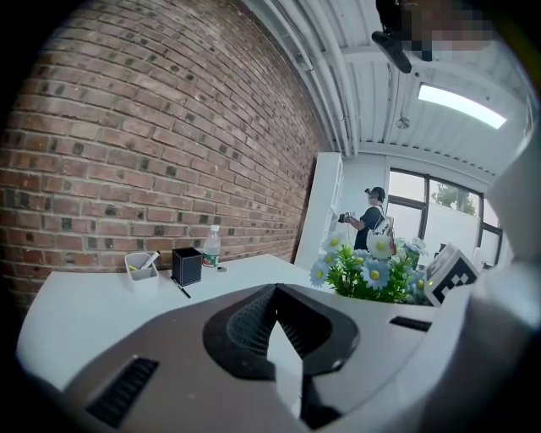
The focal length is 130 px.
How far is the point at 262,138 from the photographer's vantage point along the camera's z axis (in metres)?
0.74

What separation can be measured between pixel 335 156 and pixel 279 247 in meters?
1.17

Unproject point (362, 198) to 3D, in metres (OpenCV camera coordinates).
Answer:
(1.646, -0.355, 2.038)

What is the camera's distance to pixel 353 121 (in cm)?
126.2

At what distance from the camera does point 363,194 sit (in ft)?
6.68

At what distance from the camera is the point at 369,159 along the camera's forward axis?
200.0 centimetres

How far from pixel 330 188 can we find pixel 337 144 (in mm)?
1202

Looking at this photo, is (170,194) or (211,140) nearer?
(170,194)

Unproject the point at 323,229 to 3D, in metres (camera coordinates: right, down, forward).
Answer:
(0.539, 0.125, 1.284)

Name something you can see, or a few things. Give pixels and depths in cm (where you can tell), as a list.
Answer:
- flowers [371, 271]
- bottle [211, 251]: 45.6 cm

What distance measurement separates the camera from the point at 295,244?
1.50 meters

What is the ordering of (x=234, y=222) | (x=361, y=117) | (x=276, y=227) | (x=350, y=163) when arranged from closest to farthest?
(x=234, y=222) < (x=276, y=227) < (x=361, y=117) < (x=350, y=163)

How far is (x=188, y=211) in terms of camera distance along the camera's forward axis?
0.50m

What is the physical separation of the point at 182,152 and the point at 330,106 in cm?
181.7

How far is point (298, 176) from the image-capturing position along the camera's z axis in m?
1.22

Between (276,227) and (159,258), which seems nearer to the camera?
(159,258)

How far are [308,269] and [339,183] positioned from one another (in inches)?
44.12

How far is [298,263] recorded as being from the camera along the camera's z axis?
1.39 m
